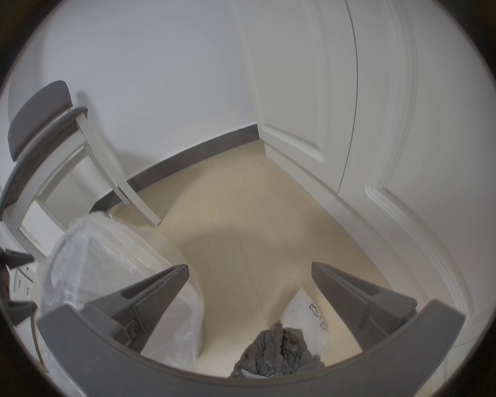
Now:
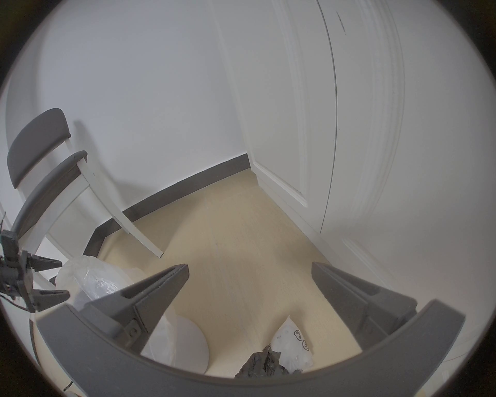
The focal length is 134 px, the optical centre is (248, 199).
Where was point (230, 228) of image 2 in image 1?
[235, 195]
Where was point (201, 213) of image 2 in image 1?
[204, 182]
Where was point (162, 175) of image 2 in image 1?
[164, 144]
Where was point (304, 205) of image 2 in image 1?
[321, 161]
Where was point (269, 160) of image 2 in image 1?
[282, 117]
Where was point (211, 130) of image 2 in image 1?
[218, 98]
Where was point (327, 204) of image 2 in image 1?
[350, 151]
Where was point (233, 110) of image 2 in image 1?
[242, 78]
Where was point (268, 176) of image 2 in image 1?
[279, 138]
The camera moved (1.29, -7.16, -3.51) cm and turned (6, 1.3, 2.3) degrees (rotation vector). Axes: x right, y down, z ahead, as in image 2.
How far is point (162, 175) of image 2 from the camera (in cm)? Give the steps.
In image 1: (164, 144)
Lens distortion: too large to triangulate
Depth by eye ~ 62.6 cm
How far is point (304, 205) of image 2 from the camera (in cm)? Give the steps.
In image 1: (321, 161)
Lens distortion: too large to triangulate
Depth by eye ~ 29.6 cm
